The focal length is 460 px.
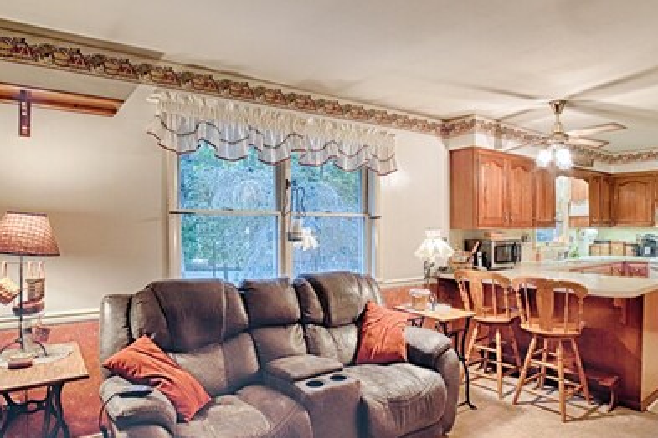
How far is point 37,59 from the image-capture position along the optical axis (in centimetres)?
298

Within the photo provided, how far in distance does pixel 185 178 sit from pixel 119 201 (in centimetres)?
50

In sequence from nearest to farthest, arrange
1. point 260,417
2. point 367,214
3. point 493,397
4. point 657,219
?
1. point 260,417
2. point 493,397
3. point 367,214
4. point 657,219

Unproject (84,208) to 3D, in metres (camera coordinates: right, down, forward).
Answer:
(-1.54, -0.06, 3.10)

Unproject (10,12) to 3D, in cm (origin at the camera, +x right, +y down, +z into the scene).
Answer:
(-169, -110, 267)

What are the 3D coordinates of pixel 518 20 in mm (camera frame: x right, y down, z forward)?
(1074, -1112, 2548)

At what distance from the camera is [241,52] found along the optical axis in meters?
3.19

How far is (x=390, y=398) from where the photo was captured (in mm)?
2661

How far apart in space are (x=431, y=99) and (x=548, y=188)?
242 centimetres

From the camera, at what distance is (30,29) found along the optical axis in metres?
2.90

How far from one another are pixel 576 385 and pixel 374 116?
2.98m

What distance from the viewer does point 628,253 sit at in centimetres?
678

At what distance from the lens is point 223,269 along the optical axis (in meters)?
3.71

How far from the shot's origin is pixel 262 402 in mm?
2544

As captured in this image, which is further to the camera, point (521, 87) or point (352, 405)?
point (521, 87)

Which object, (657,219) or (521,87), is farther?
(657,219)

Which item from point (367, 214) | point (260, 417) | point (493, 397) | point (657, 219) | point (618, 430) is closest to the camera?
point (260, 417)

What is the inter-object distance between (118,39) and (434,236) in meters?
3.01

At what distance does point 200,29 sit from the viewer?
112 inches

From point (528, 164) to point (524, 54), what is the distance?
2.58 metres

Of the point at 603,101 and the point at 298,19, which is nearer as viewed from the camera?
the point at 298,19

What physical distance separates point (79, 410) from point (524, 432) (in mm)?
2956

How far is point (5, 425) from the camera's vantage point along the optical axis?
7.62ft
